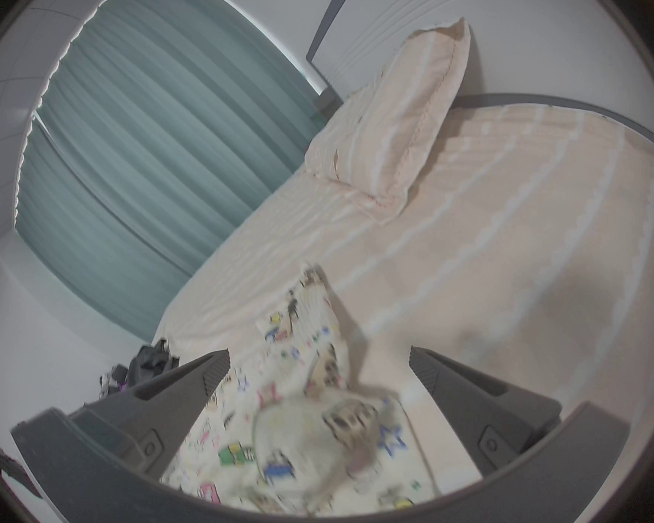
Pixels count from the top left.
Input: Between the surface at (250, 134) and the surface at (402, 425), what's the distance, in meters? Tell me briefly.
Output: It comes to 1.507 meters.
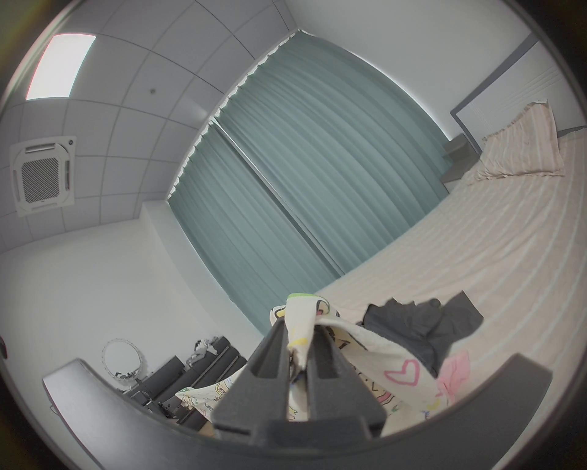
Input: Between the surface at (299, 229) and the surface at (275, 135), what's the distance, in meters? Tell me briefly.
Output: It comes to 1.045 meters.
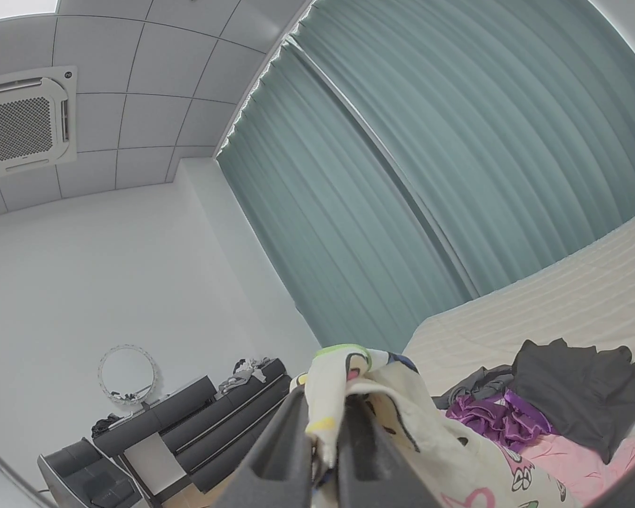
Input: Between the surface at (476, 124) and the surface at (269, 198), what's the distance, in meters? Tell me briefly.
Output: It comes to 1.851 meters.
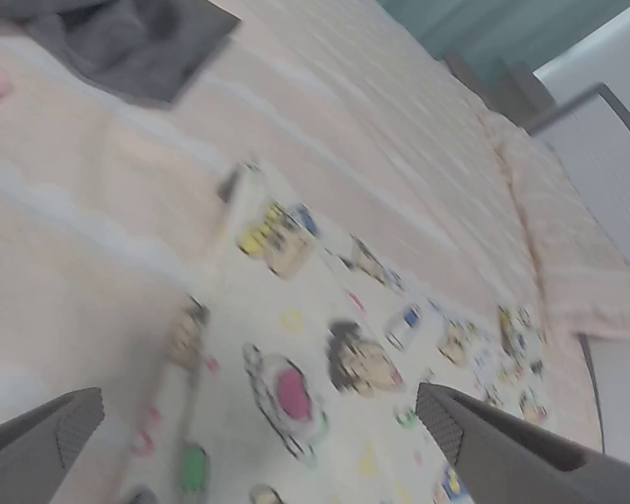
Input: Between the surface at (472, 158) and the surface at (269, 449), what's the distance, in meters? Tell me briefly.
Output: It comes to 0.683 meters.
